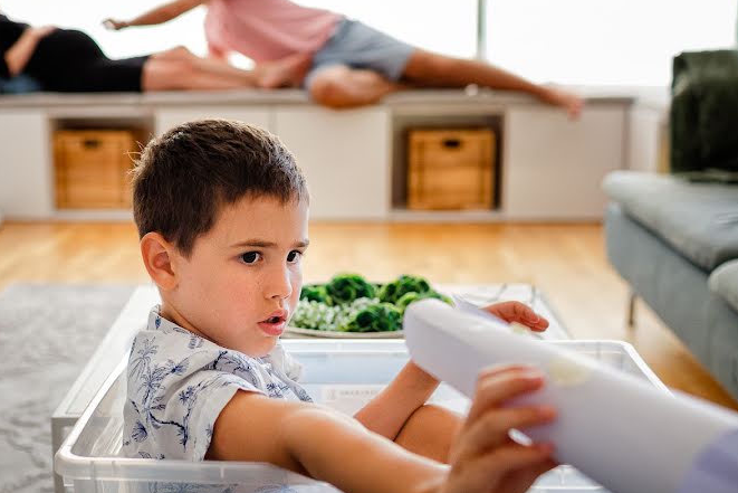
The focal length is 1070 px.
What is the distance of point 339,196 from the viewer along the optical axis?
15.4 feet

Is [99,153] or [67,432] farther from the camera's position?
[99,153]

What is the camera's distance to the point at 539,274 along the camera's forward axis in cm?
371

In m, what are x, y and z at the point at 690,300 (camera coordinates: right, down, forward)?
(0.68, 0.11, 2.29)

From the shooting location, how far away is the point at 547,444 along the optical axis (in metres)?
0.56

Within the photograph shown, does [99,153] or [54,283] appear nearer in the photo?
[54,283]

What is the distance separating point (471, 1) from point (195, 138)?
4.42 m

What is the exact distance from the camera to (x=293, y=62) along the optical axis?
4.66m

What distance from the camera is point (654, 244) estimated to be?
266 cm

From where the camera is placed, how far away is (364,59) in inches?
183

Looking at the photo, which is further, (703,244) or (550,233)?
(550,233)

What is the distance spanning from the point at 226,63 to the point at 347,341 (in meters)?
3.64

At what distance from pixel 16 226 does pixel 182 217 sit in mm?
3909

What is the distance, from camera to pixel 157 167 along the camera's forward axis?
961 mm

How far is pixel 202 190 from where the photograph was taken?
0.93m

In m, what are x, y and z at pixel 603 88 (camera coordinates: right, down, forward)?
(1.11, -0.74, 5.12)

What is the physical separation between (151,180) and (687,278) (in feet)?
5.41

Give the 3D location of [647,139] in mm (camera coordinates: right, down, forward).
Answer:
(1139, -439, 4444)

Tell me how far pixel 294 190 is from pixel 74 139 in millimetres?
3999

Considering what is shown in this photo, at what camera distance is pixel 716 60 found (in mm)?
3009

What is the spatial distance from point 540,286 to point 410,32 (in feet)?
6.79

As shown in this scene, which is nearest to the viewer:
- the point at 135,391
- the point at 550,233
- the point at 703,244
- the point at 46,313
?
the point at 135,391

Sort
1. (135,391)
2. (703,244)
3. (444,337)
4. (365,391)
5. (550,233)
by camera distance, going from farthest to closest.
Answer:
(550,233) → (703,244) → (365,391) → (135,391) → (444,337)
